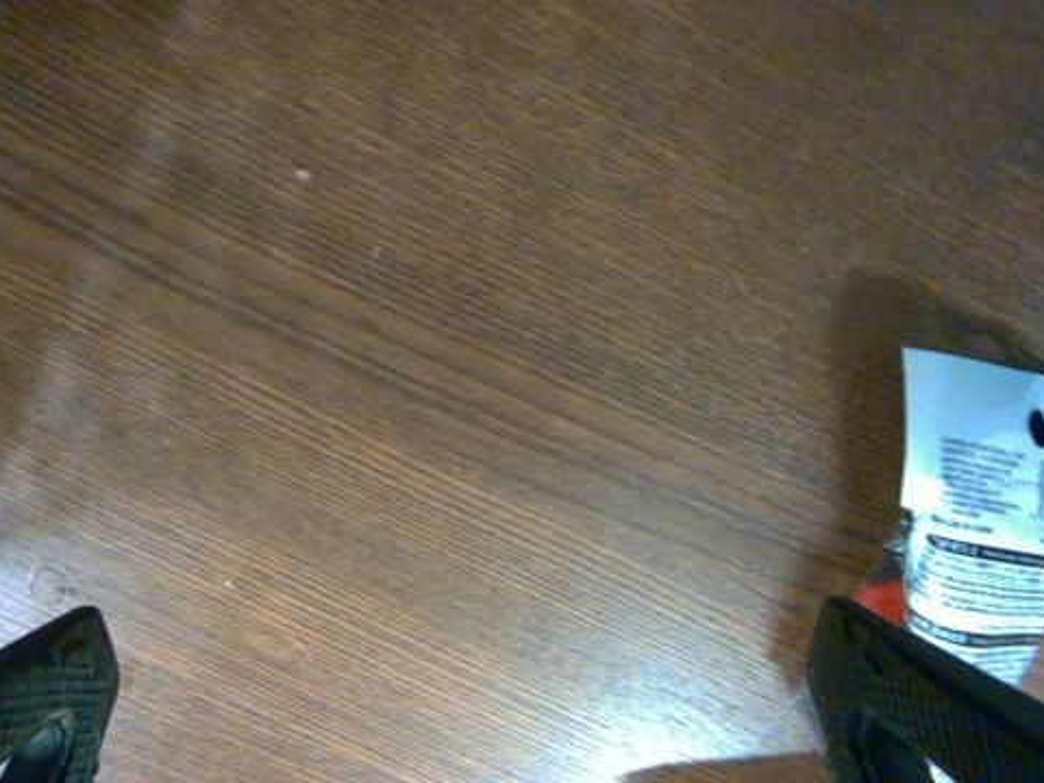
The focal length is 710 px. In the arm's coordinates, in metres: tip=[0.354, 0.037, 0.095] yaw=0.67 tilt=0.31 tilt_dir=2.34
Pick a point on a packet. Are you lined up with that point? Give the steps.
Packet: at (1018, 442)
Where the gripper would land: (475, 459)
Offset right in the picture ~ 0.134 m
Offset up in the picture ~ 0.011 m
Picture right, in the arm's axes = (cos(yaw), sin(yaw)) = (cos(0.67), sin(0.67)) = (0.784, 0.621)
Picture up, in the arm's axes = (-sin(yaw), cos(yaw)) = (-0.621, 0.784)
Move = offset right * picture right + offset up * picture up = 0.134 * (0.784, 0.621) + 0.011 * (-0.621, 0.784) = (0.098, 0.092) m
New position = tip + move = (0.354, 0.037) + (0.098, 0.092) = (0.452, 0.129) m
Distance to move = sqrt(0.098**2 + 0.092**2) = 0.134 m
Lined up (within 0.02 m)? 0.134 >= 0.02, so no
